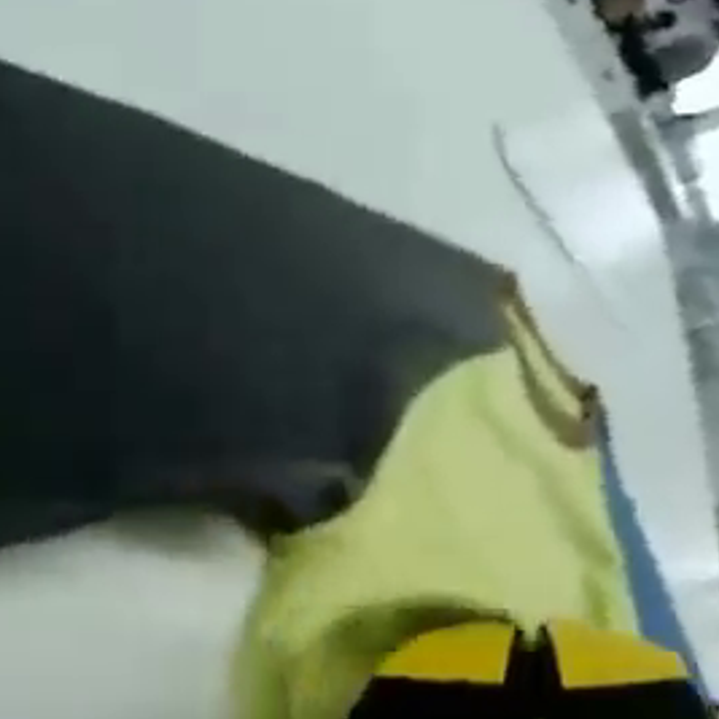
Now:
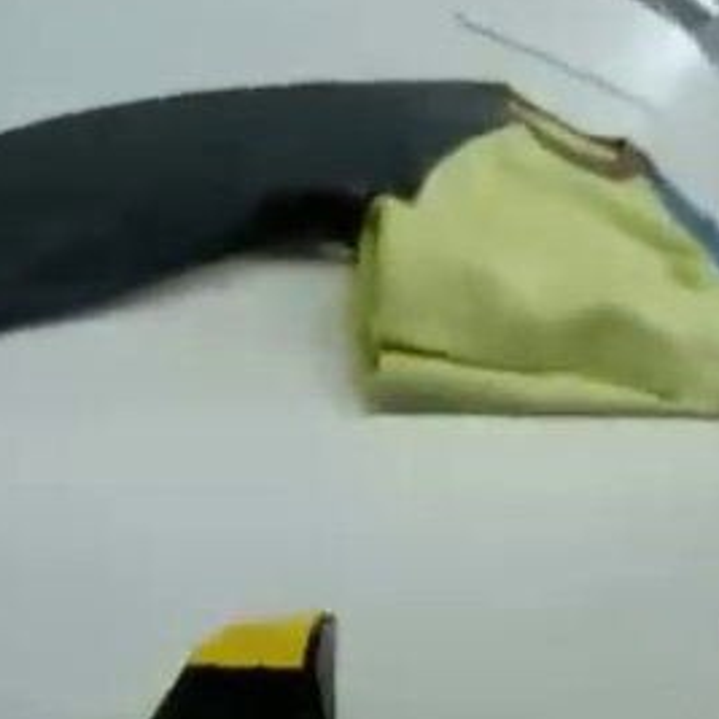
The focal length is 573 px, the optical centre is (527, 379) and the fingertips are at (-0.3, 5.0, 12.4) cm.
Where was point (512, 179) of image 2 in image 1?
[478, 430]
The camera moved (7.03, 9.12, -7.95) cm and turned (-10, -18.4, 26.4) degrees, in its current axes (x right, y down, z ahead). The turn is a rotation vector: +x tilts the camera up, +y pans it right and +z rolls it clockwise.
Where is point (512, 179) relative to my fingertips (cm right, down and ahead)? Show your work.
In image 1: (478, 430)
Lens distortion: small
Corrected for the turn = (478, 430) rotated by (10, 18.4, -26.4) degrees = (664, 306)
Shift in x = 664 - 512 = 152 px
Pixels from centre = 664 - 527 = 137 px
Depth = (focal length · move right - pixels from centre · move ahead) / shift = (573 · 7.03 - 137 · (-7.95)) / 152 = (4028.19 - (-1089.15)) / 152 = 5117.34 / 152 = 33.7 cm
Right of the camera ≈ -0.9 cm
Down from the camera ≈ -12.3 cm
Offset = (right, down, depth) - fingertips = (-0.9, -12.3, 33.7) - (-0.3, 5.0, 12.4) = (-0.6, -17.3, 21.3) cm
Would closing now pinch that exact spot? no
